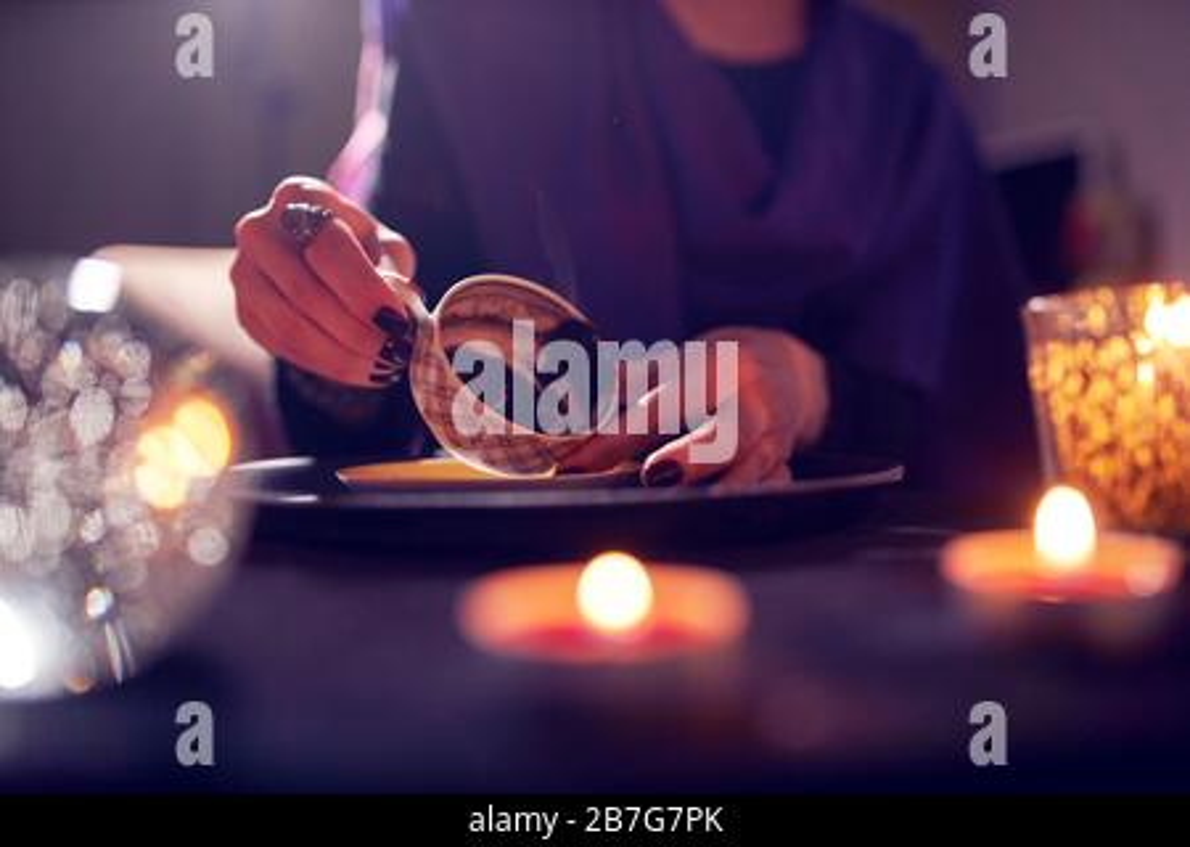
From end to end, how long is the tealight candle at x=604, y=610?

Maybe 4.2cm.

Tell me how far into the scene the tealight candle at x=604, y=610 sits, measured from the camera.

It's about 26.8cm away.

